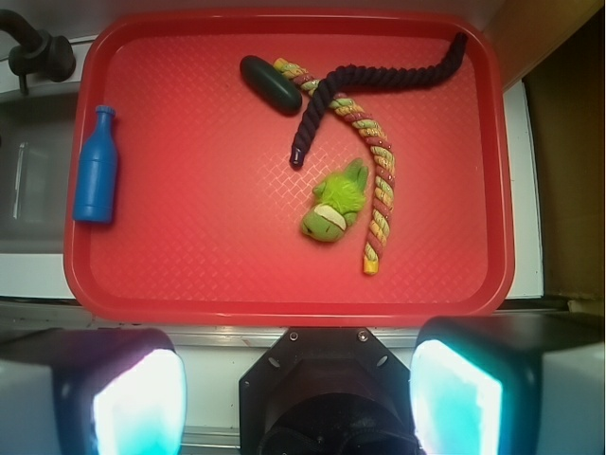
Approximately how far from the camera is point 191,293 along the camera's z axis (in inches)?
11.21

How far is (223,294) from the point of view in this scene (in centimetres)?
28.4

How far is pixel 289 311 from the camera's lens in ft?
0.894

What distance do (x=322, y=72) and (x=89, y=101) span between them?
23.0 centimetres

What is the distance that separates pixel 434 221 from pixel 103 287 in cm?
31.6

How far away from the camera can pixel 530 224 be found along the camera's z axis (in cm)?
29.6

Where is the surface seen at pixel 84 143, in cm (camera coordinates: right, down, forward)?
(-18.9, -8.2, 28.0)

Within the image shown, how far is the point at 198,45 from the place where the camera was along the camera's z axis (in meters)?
0.306

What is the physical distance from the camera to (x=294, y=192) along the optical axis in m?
0.291

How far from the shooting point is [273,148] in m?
0.295

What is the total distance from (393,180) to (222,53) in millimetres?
209

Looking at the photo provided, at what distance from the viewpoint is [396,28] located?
29.6 cm

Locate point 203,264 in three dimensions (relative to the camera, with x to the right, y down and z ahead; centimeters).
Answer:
(-7.8, 3.0, 28.6)

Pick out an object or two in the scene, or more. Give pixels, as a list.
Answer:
- multicoloured braided rope (379, 180)

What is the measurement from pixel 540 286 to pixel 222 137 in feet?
1.131
